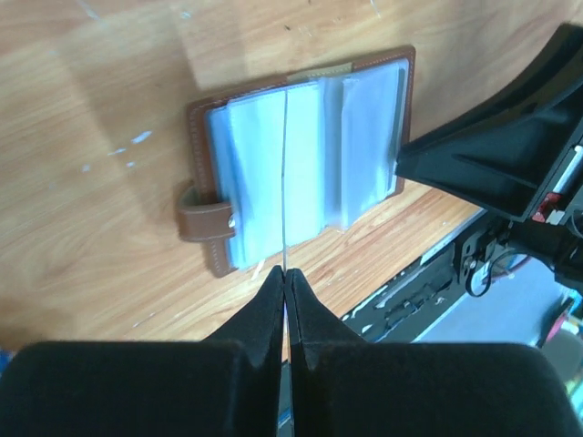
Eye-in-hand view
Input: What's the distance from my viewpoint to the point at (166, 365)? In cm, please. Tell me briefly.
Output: 3.2 centimetres or so.
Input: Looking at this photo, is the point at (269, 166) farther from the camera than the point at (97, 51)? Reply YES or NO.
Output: YES.
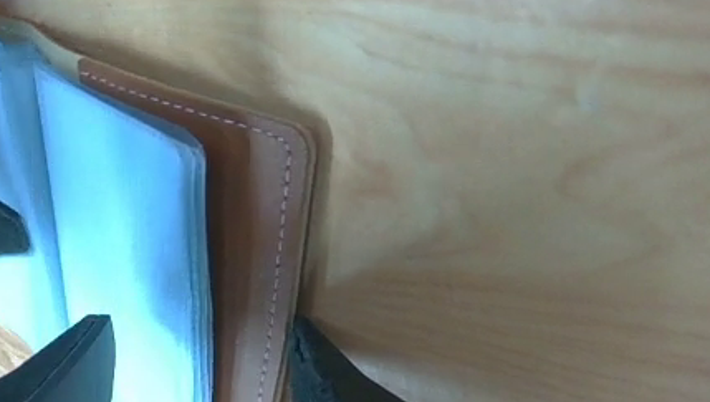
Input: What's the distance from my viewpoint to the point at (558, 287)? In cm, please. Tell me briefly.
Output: 11.3 centimetres or so.
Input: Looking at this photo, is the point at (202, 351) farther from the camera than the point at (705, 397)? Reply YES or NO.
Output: YES.
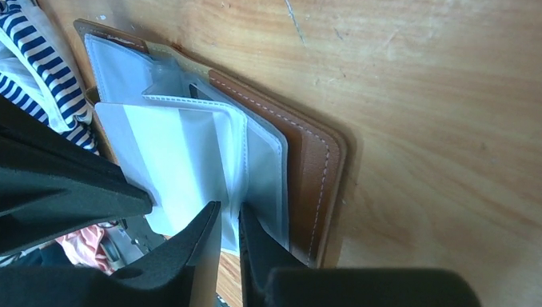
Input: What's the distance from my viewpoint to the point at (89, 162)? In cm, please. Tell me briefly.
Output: 14.5 centimetres or so.
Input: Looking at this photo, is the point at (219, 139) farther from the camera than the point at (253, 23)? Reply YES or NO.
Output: YES.
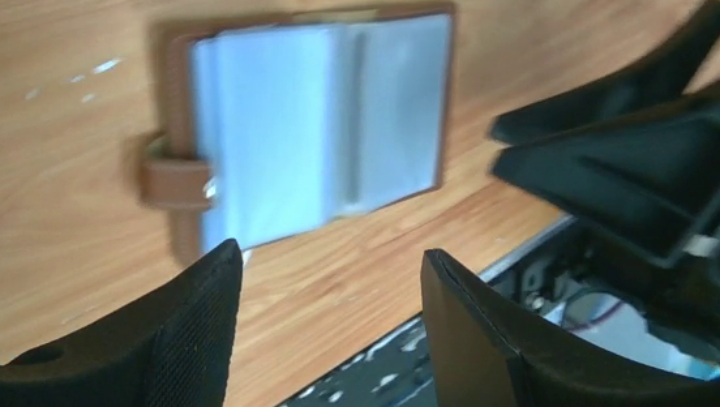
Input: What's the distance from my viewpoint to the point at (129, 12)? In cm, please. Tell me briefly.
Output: 19.2 centimetres or so.
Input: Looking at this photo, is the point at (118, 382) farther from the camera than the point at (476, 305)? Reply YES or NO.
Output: NO.
